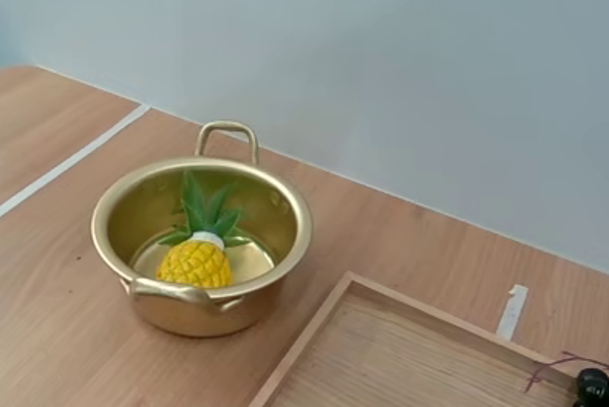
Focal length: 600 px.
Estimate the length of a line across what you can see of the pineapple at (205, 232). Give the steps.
Actual span: about 5.8 cm
Endpoints: (175, 226), (239, 239)
Apparent span = sqrt((239 - 175)^2 + (239 - 226)^2) = 65 px
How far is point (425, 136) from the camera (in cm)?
54.4
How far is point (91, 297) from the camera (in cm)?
49.1
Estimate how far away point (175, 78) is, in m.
0.658
